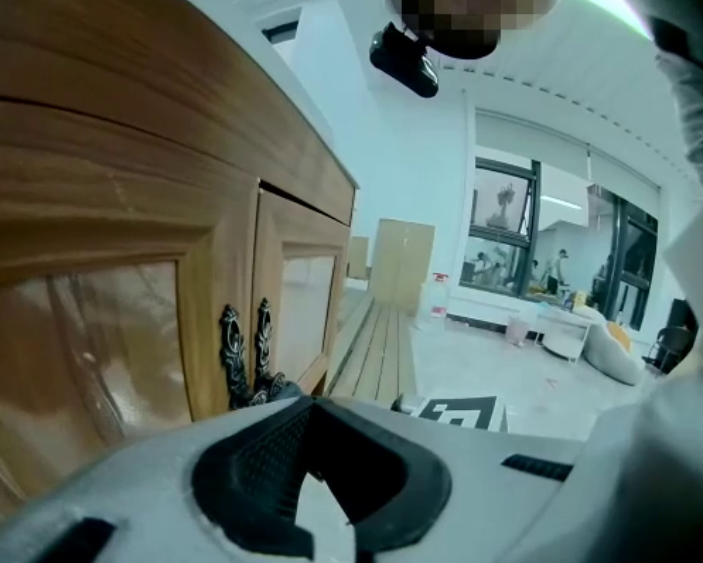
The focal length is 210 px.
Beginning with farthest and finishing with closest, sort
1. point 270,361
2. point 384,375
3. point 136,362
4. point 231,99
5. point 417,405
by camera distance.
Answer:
point 384,375 → point 270,361 → point 417,405 → point 231,99 → point 136,362

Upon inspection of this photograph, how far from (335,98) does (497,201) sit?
2.322 m

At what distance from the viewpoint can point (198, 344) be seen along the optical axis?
0.094 metres

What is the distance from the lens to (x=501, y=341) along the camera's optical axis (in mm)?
2011

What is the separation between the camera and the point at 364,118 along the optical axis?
224.2 centimetres

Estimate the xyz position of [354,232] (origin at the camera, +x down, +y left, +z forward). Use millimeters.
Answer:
(-563, -40, 2448)

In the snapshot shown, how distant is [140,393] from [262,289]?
10.5 centimetres

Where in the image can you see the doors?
[71, 357]

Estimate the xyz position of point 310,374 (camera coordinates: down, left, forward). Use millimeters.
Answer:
(151, 63, 323)

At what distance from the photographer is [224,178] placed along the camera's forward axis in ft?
0.302

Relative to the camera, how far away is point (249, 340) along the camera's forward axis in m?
0.140

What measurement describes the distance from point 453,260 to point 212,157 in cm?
253.3

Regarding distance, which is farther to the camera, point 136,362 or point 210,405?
point 210,405

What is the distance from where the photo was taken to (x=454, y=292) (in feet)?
7.743

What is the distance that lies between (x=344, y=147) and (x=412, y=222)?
1186mm

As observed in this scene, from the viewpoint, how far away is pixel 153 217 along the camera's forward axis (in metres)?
0.059

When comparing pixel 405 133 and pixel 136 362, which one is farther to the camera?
pixel 405 133

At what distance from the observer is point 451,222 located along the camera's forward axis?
7.418 ft
